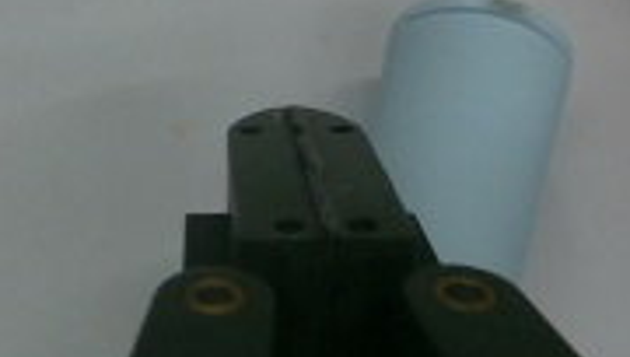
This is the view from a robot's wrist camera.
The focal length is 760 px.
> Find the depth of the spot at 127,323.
13.2 cm.
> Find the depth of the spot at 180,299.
6.9 cm.
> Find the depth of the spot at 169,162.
14.2 cm.
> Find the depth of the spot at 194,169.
14.2 cm.
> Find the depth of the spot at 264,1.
15.5 cm.
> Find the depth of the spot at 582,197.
15.2 cm.
